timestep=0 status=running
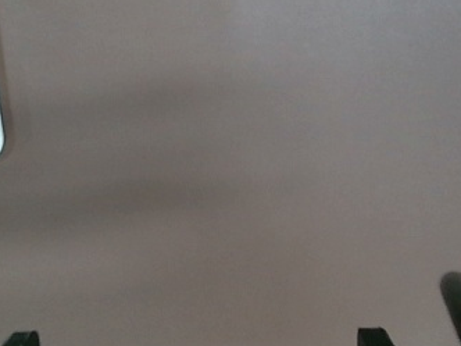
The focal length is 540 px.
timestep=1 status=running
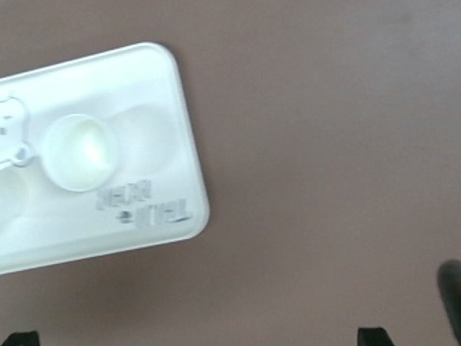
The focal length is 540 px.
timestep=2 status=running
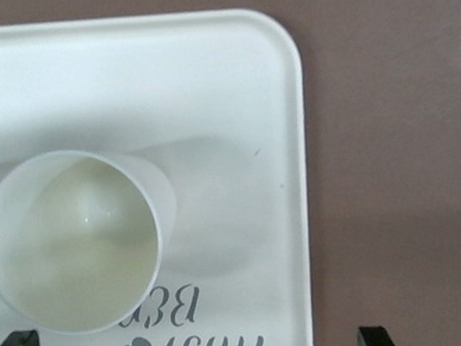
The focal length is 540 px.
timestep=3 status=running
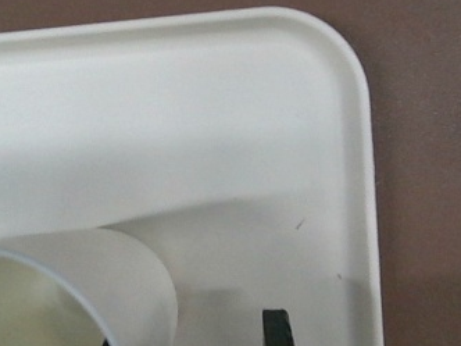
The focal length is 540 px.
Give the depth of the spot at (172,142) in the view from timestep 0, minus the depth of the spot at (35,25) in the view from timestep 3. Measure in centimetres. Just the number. 38.4
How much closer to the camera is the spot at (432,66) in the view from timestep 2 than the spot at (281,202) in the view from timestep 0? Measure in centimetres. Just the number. 32.0
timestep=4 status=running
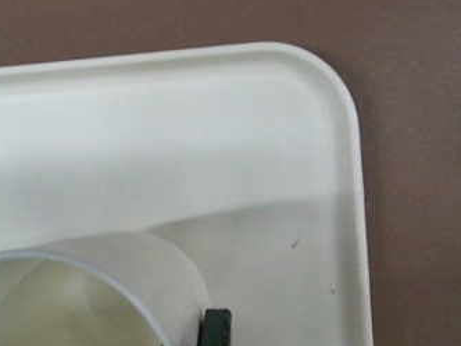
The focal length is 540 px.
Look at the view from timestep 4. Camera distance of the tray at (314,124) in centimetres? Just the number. 20.1
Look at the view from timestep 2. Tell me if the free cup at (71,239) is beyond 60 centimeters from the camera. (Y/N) N
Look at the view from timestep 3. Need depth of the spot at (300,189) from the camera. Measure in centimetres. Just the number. 19.1
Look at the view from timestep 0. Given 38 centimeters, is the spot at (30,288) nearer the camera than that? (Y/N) N
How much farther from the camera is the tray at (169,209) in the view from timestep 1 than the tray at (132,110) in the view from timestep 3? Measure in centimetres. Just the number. 40.8
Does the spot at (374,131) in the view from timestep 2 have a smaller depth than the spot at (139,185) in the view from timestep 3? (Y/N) N
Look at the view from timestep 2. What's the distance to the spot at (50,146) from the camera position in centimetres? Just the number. 30.2
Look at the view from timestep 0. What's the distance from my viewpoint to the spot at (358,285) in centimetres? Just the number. 61.9
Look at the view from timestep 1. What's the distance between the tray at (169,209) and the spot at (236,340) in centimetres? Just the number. 16.6
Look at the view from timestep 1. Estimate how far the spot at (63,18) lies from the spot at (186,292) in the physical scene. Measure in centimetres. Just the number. 33.9
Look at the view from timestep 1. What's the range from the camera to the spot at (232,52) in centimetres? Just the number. 57.4
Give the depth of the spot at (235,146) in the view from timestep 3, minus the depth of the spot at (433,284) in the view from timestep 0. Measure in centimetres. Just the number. -42.1
